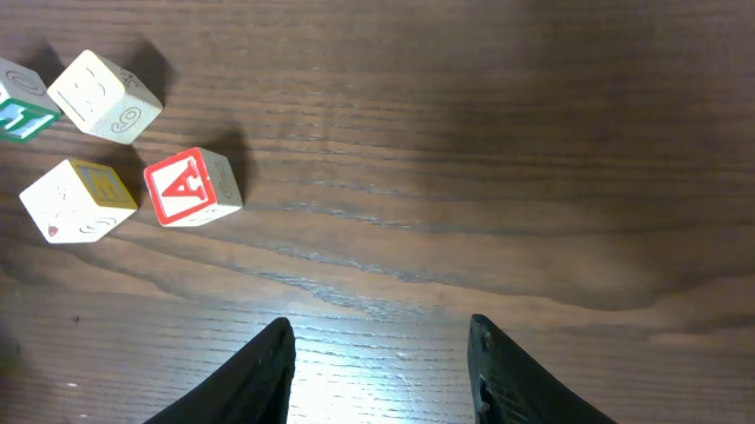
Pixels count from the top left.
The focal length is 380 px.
### What's the left-right separation from the fingertips to the green-edged block at x=27, y=118? Round it.
19 centimeters left

### What's the left-right separation from the fingertips to the red-edged block at x=195, y=194? Round it.
8 centimeters left

### Approach-axis distance from fingertips to the red-edged block at x=195, y=194, please. Round it.
9 centimeters

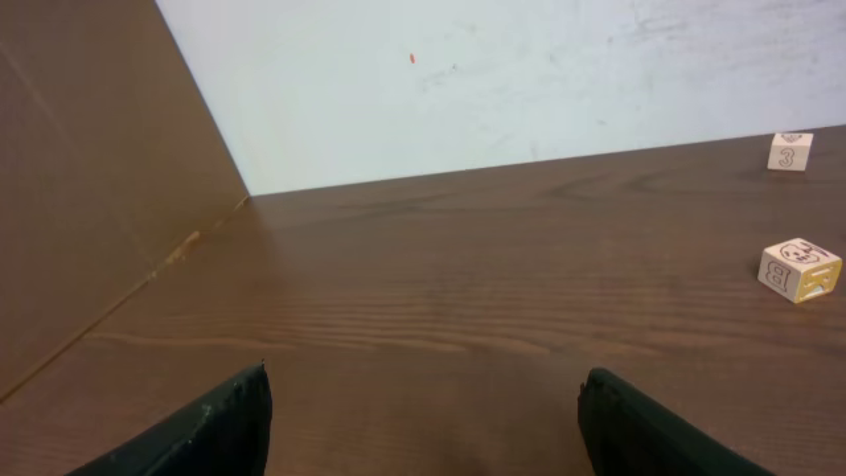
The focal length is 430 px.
### What's the left-right separation from the fingertips to the cube at x=800, y=269? Round it.
25 centimeters right

### Approach-axis distance from fingertips to the cube at x=800, y=269, please. Round it.
17 centimeters

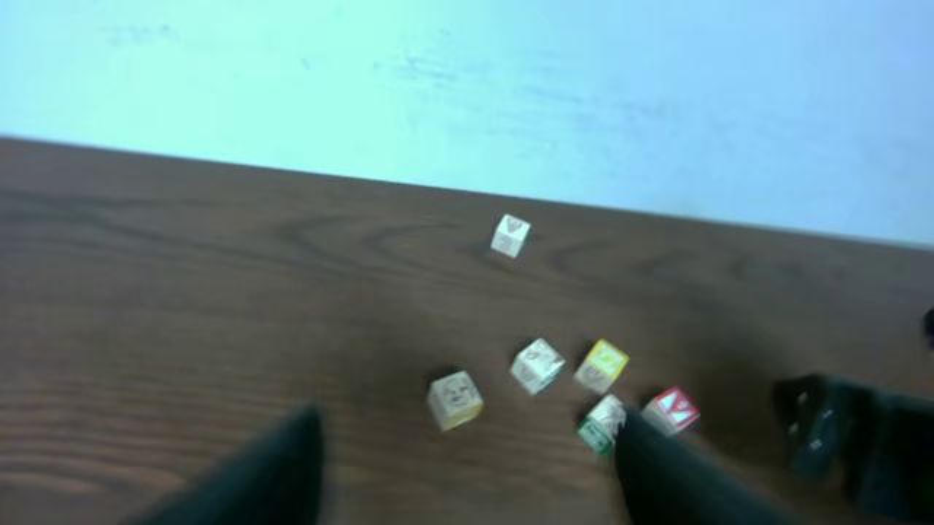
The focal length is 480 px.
### What's the left-right separation from the fingertips to the yellow-faced cube at x=604, y=363? Round it.
12 centimeters right

### Approach-axis distance from fingertips to the yellow-faced cube at x=604, y=363, please. Round it.
26 centimeters

